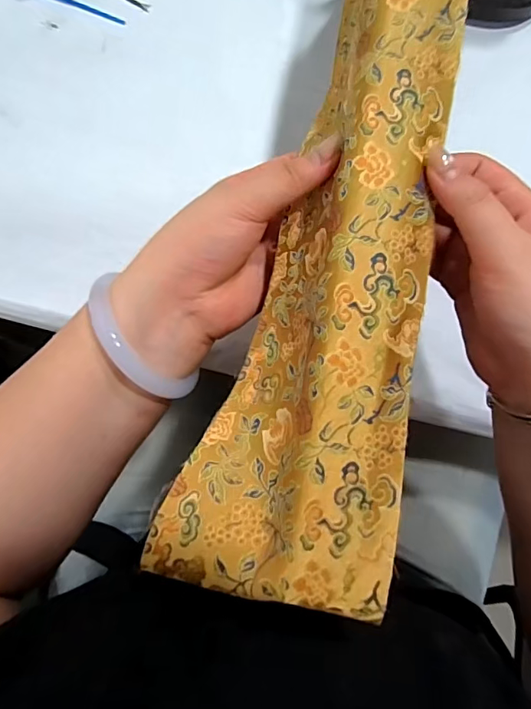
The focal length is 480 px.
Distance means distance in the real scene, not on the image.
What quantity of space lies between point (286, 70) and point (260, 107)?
4.0 centimetres

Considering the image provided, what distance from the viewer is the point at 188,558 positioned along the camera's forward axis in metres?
0.23

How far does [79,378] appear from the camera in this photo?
10.94 inches

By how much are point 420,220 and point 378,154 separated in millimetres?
39

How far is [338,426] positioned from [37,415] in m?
0.17

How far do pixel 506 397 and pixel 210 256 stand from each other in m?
0.18

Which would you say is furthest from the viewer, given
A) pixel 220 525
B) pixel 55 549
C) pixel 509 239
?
pixel 55 549

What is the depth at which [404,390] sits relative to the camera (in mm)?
228

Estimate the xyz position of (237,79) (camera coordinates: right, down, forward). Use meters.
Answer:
(-0.023, -0.235, 0.390)

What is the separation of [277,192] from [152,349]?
0.11 metres

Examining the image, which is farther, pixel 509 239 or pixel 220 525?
pixel 220 525

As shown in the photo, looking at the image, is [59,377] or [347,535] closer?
[347,535]

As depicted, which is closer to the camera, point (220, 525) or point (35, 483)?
point (220, 525)

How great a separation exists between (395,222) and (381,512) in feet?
0.44

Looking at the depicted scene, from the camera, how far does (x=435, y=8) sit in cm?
22.4

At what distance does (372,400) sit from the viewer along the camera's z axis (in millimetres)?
220

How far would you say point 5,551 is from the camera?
301mm

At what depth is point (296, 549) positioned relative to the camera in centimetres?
21.7

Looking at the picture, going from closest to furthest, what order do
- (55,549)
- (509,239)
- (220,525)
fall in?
1. (509,239)
2. (220,525)
3. (55,549)

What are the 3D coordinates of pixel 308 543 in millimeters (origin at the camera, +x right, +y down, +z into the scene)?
(20, 81, 217)

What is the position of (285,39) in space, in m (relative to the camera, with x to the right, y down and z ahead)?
(0.018, -0.274, 0.391)

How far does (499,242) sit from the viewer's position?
21.2 cm

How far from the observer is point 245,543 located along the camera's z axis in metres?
0.23
